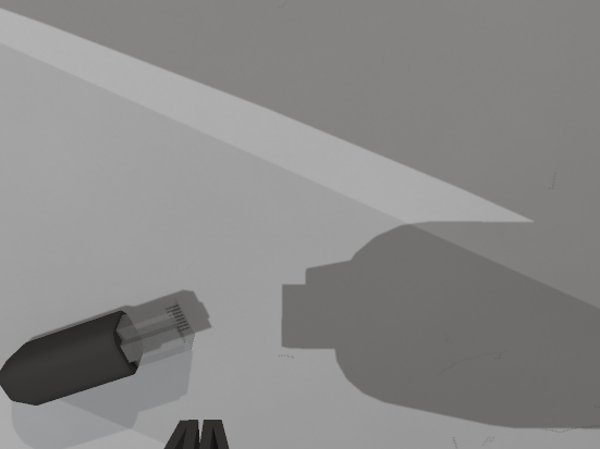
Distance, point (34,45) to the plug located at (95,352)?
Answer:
7.2 cm
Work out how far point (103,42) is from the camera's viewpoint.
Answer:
14.2 cm
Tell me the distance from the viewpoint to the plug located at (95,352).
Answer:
15.9 cm
